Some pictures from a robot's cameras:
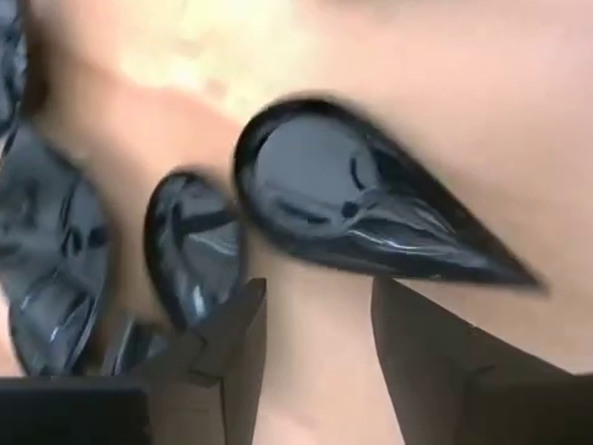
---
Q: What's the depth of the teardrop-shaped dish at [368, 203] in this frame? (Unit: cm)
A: 11.7cm
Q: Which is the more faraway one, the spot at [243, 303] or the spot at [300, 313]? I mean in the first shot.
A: the spot at [300, 313]
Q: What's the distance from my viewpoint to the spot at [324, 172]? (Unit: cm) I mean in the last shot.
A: 12.3cm
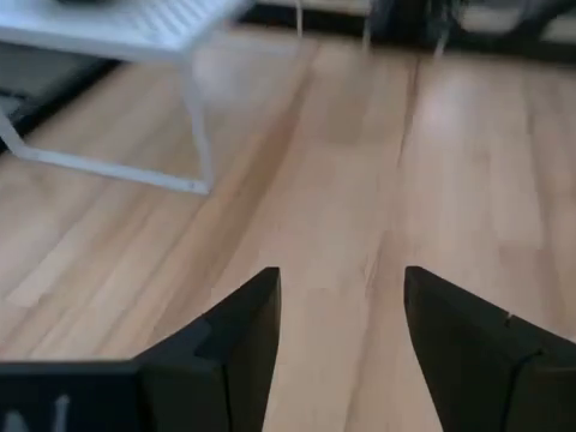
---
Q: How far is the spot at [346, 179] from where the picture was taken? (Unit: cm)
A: 37.0cm
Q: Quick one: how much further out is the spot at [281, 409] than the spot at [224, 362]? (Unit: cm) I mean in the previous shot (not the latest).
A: 9.1cm
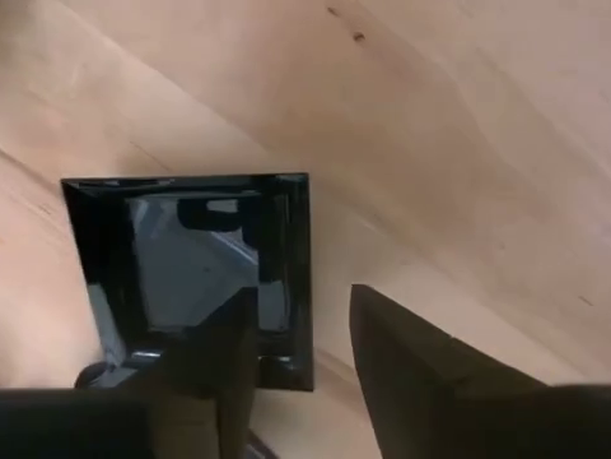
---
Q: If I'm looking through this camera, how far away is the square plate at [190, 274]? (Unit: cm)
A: 12.1cm
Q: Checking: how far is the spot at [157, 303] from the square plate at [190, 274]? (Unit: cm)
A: 1.6cm
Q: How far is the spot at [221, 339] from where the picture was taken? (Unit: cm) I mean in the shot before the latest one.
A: 6.6cm
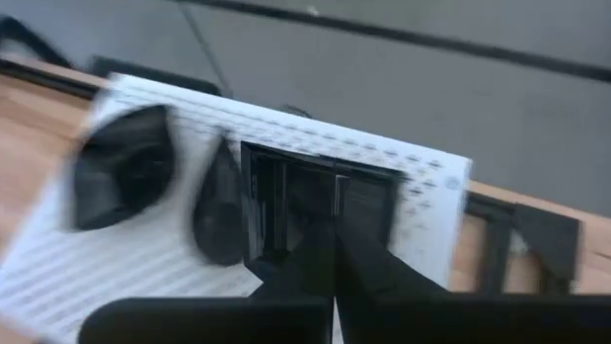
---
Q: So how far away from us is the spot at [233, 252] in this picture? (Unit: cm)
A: 20.7cm
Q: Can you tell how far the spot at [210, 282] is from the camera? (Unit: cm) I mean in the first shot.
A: 14.9cm
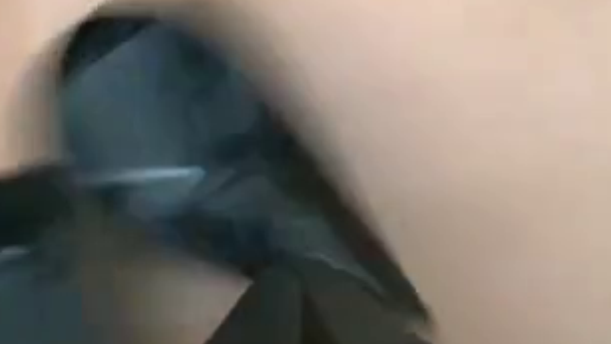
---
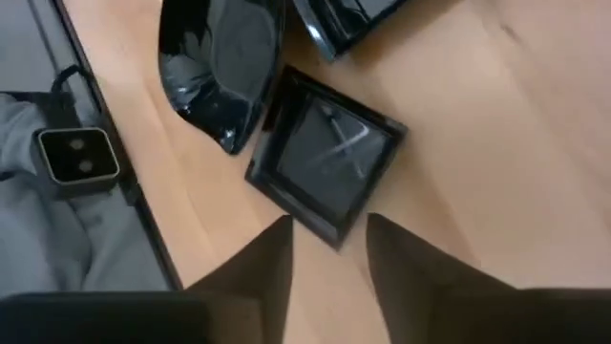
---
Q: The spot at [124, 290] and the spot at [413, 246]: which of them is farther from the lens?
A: the spot at [124, 290]
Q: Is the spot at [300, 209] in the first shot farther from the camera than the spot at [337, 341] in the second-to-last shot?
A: yep
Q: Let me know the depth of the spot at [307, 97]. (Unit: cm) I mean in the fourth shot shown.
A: 140.0cm
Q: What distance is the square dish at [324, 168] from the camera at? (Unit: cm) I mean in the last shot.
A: 14.2cm
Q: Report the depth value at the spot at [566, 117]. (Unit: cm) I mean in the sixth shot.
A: 9.9cm
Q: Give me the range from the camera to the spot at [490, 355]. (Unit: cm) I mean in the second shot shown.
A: 6.3cm
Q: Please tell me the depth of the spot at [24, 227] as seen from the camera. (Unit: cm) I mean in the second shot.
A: 33.8cm
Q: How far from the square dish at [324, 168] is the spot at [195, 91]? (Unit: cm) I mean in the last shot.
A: 8.4cm
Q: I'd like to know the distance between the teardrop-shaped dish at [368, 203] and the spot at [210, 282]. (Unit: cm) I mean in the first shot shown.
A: 6.8cm
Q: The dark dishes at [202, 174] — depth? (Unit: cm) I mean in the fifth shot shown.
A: 12.8cm
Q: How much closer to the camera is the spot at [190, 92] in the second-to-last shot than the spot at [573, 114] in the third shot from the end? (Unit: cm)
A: 109.9cm
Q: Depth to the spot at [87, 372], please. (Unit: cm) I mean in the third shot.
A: 14.0cm
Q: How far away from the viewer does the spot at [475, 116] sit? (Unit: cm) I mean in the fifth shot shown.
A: 13.1cm
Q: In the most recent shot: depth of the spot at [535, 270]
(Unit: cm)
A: 11.0cm
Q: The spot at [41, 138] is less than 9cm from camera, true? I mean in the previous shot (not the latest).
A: nope
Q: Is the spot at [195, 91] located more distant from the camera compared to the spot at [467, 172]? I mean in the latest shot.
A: yep
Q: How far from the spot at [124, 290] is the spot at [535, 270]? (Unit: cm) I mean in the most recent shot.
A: 28.9cm
